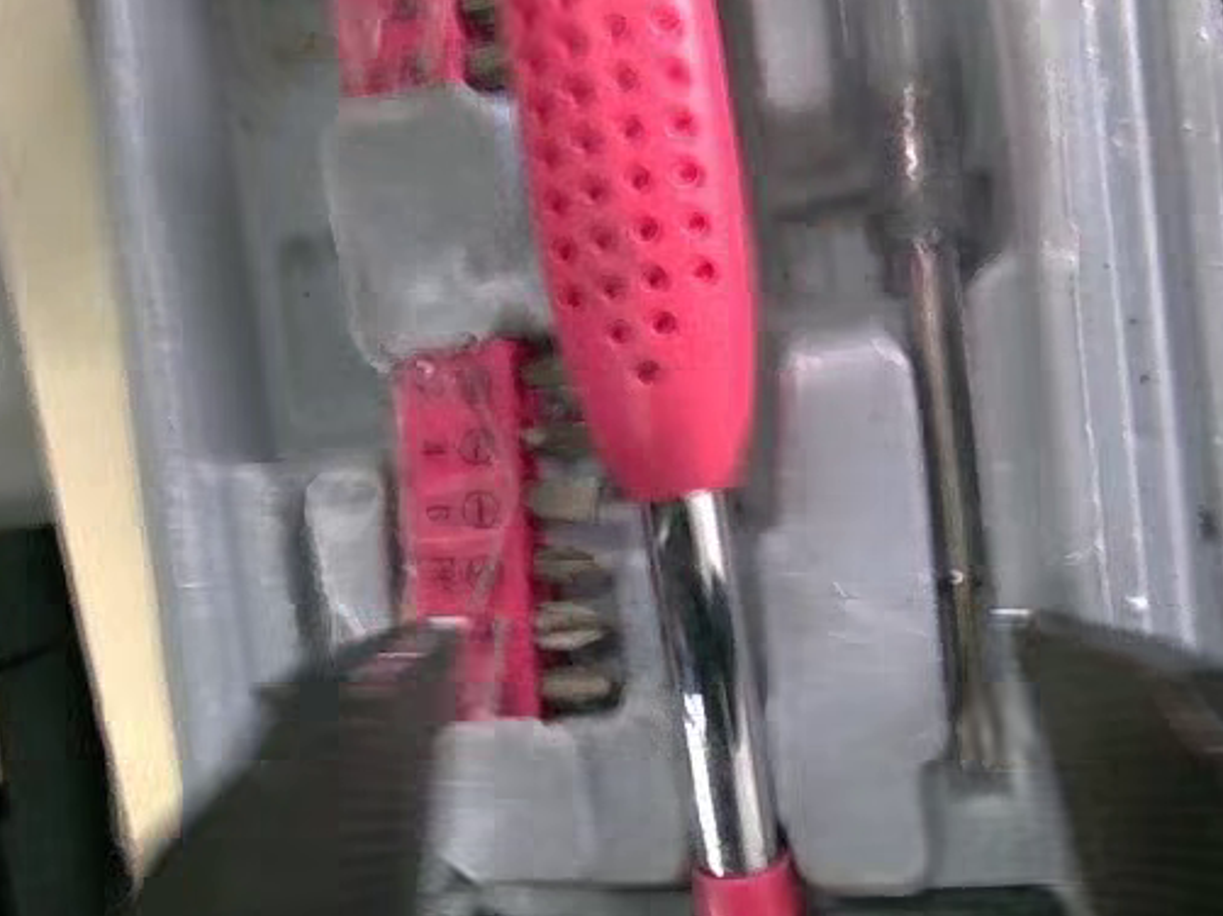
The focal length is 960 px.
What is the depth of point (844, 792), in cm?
11.4
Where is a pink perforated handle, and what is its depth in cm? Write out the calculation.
Position in the image: (620, 64)
Endpoints: (541, 247), (745, 216)
Span in pixels = √((745 - 541)² + (247 - 216)²) = 206 px
True span ≈ 2.3 cm
Depth = focal length · true span / span in pixels = 960 · 2.3 / 206 = 10.7 cm
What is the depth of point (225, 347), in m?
0.130
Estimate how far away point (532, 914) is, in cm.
12.6
